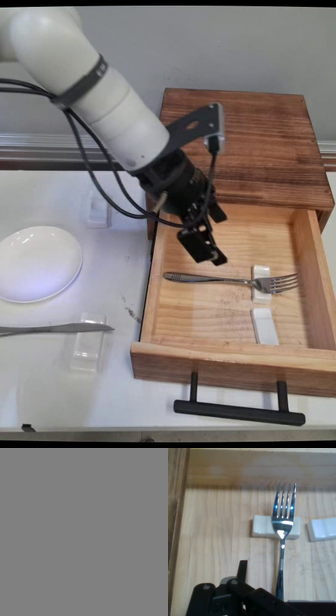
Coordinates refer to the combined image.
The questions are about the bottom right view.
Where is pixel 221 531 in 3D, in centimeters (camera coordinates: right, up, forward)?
(-5.0, 0.1, 34.3)

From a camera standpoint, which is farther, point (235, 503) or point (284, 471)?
point (235, 503)

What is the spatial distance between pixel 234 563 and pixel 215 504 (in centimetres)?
10.6

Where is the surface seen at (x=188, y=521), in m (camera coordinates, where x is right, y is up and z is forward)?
(-0.103, 0.018, 0.347)

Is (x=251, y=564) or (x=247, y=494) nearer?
(x=251, y=564)

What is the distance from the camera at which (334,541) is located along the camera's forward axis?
0.34m

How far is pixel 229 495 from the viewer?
36.5cm

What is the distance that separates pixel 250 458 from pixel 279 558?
0.508 feet

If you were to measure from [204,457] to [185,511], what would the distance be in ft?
0.32

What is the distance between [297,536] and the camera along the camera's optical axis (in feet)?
1.08

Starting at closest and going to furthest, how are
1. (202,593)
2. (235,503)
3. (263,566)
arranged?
(202,593) → (263,566) → (235,503)

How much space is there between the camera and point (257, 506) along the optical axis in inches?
14.13

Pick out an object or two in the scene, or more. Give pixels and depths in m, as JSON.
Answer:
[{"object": "fork", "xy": [283, 532], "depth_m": 0.323}]

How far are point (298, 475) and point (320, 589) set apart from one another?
0.18 metres

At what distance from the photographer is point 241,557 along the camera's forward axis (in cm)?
32.8

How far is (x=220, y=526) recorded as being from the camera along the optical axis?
0.35m

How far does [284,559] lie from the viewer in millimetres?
329

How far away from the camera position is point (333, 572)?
325 mm
